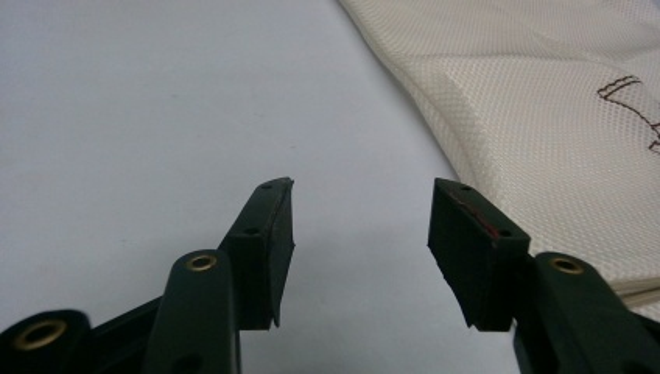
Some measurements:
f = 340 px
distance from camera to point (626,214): 7.6 inches
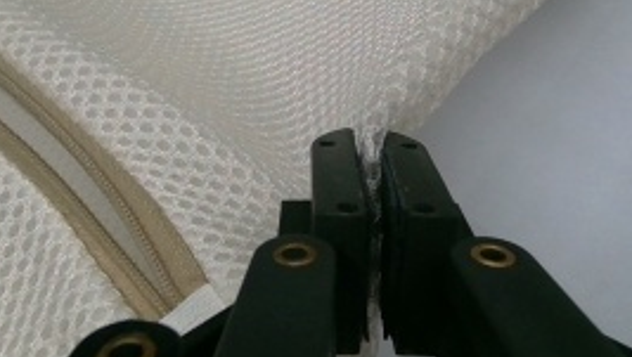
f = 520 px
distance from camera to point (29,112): 5.0 inches
